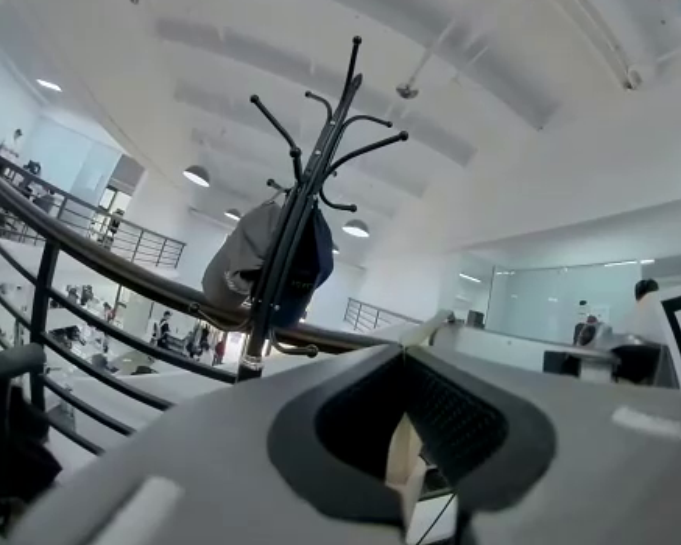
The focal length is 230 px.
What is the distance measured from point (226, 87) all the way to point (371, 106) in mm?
2492

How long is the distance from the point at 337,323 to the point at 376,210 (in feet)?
9.98

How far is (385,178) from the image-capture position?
4.30m

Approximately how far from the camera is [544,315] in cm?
315.2

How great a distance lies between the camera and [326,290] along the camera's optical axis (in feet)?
20.45

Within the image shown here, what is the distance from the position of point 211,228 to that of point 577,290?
26.732 feet

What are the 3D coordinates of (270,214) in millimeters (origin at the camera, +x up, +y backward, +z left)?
(122, -507, 155)

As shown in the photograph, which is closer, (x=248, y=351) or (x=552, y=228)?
(x=248, y=351)

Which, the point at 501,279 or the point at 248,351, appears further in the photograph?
the point at 501,279

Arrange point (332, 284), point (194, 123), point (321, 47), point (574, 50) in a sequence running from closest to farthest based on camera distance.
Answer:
point (574, 50) → point (321, 47) → point (194, 123) → point (332, 284)

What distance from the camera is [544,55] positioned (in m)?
1.04

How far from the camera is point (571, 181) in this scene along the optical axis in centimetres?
144.9

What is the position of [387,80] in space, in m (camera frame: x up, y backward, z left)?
(2.357, -2.270, -0.465)

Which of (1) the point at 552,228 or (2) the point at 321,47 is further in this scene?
(2) the point at 321,47

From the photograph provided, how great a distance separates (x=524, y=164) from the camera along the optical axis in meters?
2.06

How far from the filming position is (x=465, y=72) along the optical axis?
62.40 inches

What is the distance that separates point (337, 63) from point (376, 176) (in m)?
2.33

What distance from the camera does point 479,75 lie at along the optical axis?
1.57 metres

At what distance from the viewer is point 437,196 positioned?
3928mm

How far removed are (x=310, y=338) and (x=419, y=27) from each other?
2732mm

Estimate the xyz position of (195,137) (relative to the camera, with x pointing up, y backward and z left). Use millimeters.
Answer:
(2653, -4318, 3213)

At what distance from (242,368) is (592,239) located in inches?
157.31

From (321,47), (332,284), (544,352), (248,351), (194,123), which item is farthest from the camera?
(332,284)
